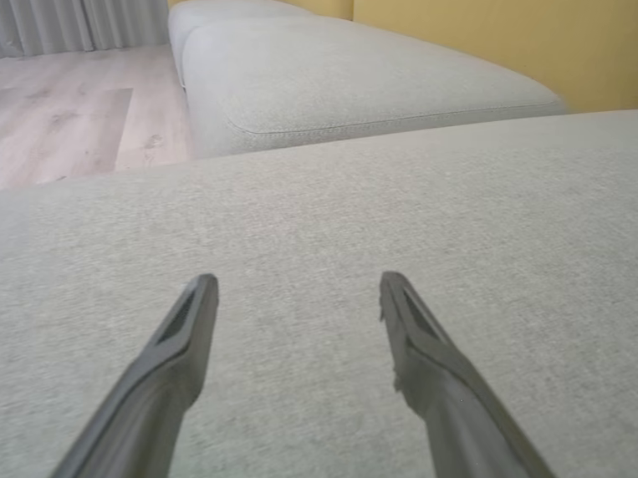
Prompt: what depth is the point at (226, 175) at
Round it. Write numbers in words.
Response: Thirty centimetres

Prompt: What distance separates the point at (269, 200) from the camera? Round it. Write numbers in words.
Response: Twenty-six centimetres

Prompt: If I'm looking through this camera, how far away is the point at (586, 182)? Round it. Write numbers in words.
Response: Twenty-eight centimetres

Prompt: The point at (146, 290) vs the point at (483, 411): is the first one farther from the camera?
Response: Yes

